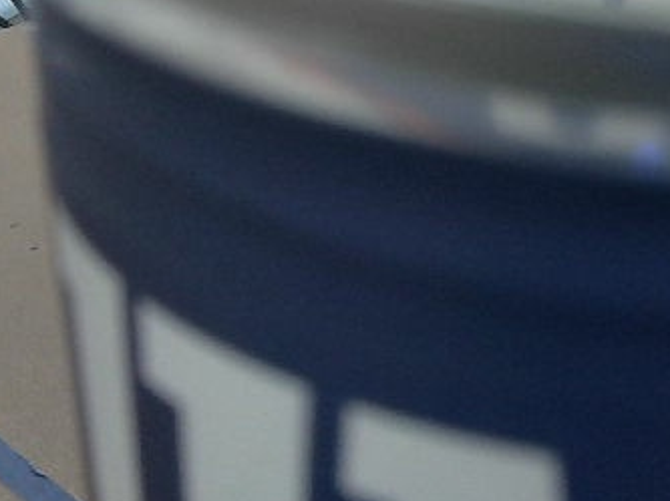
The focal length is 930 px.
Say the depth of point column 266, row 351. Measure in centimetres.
approximately 13.8 cm
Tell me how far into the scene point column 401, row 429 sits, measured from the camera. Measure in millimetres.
approximately 131 mm
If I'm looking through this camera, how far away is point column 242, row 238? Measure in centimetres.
approximately 14.2 cm
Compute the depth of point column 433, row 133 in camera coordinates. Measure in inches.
approximately 5.5 in
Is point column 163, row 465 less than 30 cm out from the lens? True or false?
true
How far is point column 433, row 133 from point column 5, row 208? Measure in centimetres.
approximately 31.3 cm
